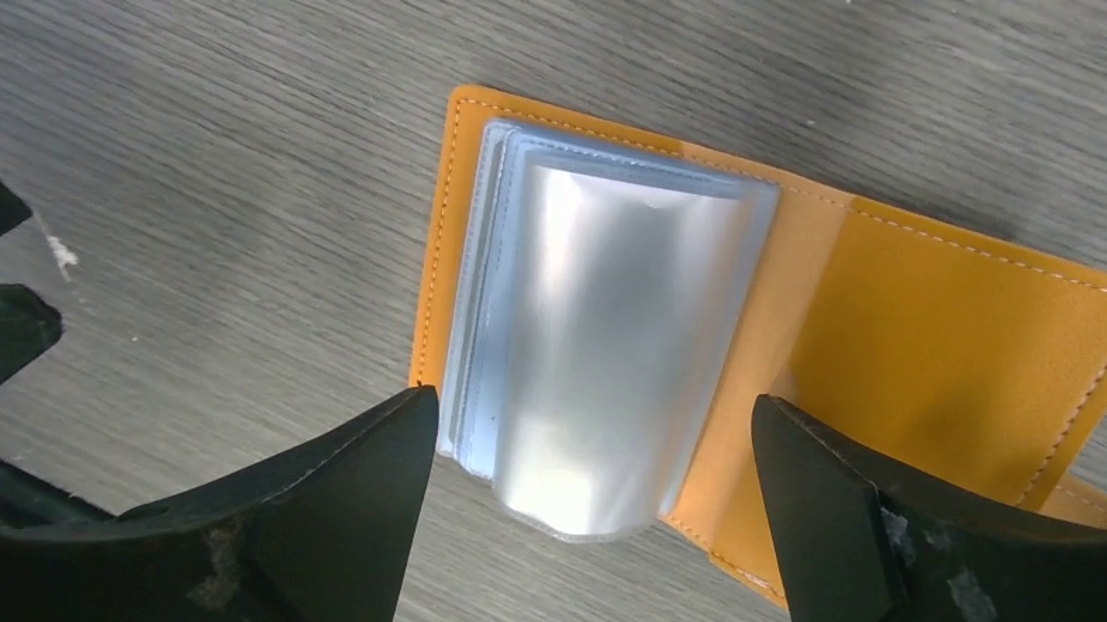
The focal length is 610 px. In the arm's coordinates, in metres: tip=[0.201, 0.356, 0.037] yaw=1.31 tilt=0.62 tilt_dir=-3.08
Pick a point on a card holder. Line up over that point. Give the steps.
Card holder: at (955, 344)
Spot straight below the gripper: (588, 408)
Offset right in the picture ≈ 0.078 m
Offset up in the picture ≈ 0.023 m
Picture right, in the arm's axes = (cos(yaw), sin(yaw)) = (cos(1.31), sin(1.31)) = (0.258, 0.966)
Picture up, in the arm's axes = (-sin(yaw), cos(yaw)) = (-0.966, 0.258)
Move = offset right · picture right + offset up · picture up = 0.078 · (0.258, 0.966) + 0.023 · (-0.966, 0.258) = (-0.002, 0.081) m
Target = tip + move = (0.201, 0.356) + (-0.002, 0.081) = (0.199, 0.437) m
Distance to move = √((-0.002)² + 0.081²) = 0.081 m
Lined up before moving (within 0.02 m)? 0.081 ≥ 0.02, so no
